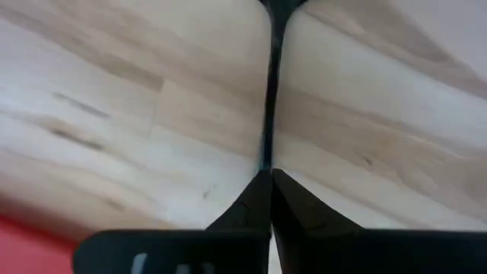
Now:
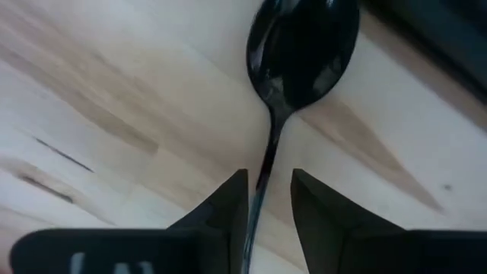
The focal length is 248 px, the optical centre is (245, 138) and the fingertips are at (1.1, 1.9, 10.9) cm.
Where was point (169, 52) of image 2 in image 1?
out of view
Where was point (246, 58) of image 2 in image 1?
out of view
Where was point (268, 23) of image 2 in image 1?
out of view
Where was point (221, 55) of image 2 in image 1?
out of view
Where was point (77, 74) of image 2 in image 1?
[68, 17]
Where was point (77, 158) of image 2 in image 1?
[95, 106]
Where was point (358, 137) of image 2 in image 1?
[383, 24]
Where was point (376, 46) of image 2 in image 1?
out of view
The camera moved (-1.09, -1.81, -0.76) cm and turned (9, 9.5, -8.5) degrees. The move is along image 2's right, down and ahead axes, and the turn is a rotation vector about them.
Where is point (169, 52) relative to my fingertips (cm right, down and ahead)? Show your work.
In image 1: out of view, so can't triangulate
Depth by eye ≈ 9.6 cm
Right of the camera = (x − centre x) × depth / focal length = (169 − 245) × 9.6 / 248 = -2.9 cm
Down from the camera = (y − centre y) × depth / focal length = (52 − 138) × 9.6 / 248 = -3.3 cm
From the fingertips = (right, down, depth) − fingertips = (-2.9, -3.3, 9.6) − (1.1, 1.9, 10.9) = (-4.0, -5.2, -1.3) cm
Would closing now pinch that exact spot? no
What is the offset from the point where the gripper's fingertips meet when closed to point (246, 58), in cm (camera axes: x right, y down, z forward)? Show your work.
In image 1: out of view, so can't triangulate
Depth by eye ≈ 9.6 cm
Right of the camera = (x − centre x) × depth / focal length = (246 − 245) × 9.6 / 248 = 0.0 cm
Down from the camera = (y − centre y) × depth / focal length = (58 − 138) × 9.6 / 248 = -3.1 cm
From the fingertips = (right, down, depth) − fingertips = (0.0, -3.1, 9.6) − (1.1, 1.9, 10.9) = (-1.1, -5.0, -1.3) cm
Would closing now pinch that exact spot? no
